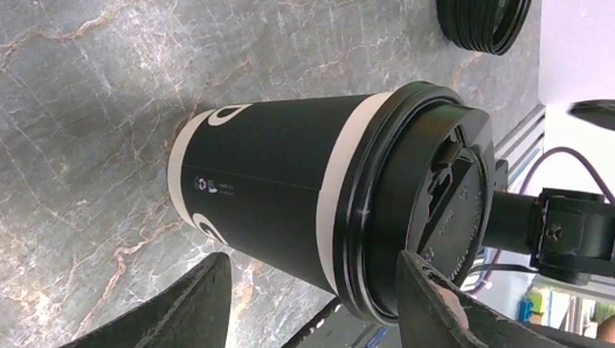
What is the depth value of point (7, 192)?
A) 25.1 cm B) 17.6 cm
B) 17.6 cm
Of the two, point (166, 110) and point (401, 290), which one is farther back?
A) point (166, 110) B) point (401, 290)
A) point (166, 110)
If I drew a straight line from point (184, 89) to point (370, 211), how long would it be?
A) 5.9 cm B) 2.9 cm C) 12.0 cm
C) 12.0 cm
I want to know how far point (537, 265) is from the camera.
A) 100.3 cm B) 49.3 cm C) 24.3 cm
B) 49.3 cm
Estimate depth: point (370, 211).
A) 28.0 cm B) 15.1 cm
B) 15.1 cm
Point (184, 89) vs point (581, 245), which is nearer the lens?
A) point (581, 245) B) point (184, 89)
B) point (184, 89)
